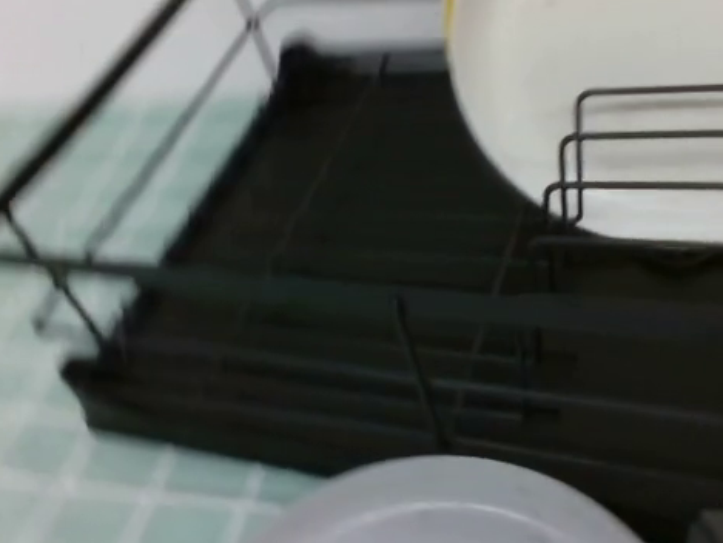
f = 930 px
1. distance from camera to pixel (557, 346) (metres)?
Estimated at 0.423 m.
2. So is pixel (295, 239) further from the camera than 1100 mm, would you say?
No
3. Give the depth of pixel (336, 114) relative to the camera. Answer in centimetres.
The depth is 59.8 cm.
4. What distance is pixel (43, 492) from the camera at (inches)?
Looks like 18.2 in.
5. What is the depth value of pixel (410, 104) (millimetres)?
Depth: 582 mm.
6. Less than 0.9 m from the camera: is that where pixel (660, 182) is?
Yes
